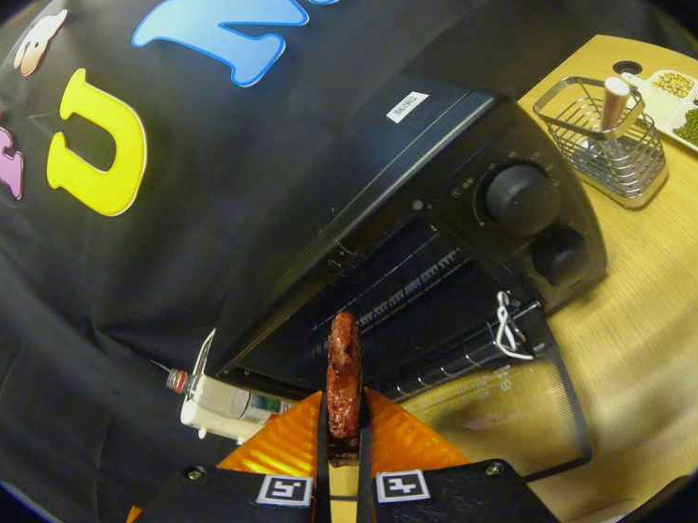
(1) Estimate depth: the rack at pixel 428,308.
a. 170 mm
b. 303 mm
Solution: b
(2) Report the point-to-point distance between the door at pixel 513,402 and the rack at pixel 428,308.
a. 645 mm
b. 310 mm
c. 149 mm
d. 1342 mm
Solution: c
(3) How far is the surface at 415,103 from me, looking through this camera?
a. 84 mm
b. 636 mm
c. 165 mm
d. 324 mm
Solution: c
(4) Compare the depth of the surface at 100,370 and the door at pixel 513,402; which is closer to the camera?
a. the door at pixel 513,402
b. the surface at 100,370
Solution: a
(5) Tell me how far it is between the surface at 298,375 and the surface at 540,348.
a. 139 mm
b. 219 mm
c. 345 mm
d. 542 mm
Solution: b
(6) How far does the camera sit from the surface at 469,117?
a. 167 mm
b. 260 mm
c. 404 mm
d. 108 mm
Solution: d
(7) Distance of the surface at 293,260 from the lens?
a. 105 mm
b. 190 mm
Solution: b
